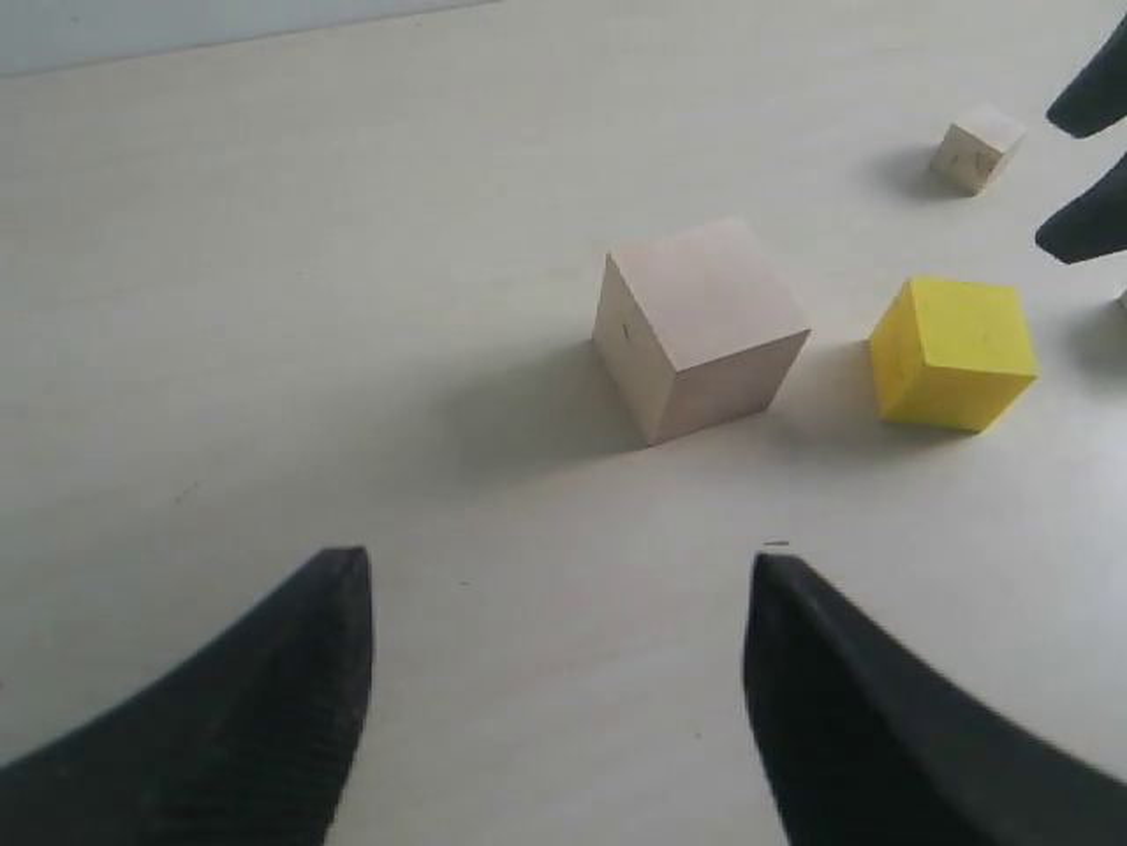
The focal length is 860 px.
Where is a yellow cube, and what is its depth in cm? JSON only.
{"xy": [948, 344], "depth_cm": 45.7}
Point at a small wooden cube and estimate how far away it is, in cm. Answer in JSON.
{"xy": [701, 333], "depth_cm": 42.6}
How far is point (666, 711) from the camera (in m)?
0.403
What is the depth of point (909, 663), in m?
0.089
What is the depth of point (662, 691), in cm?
40.7
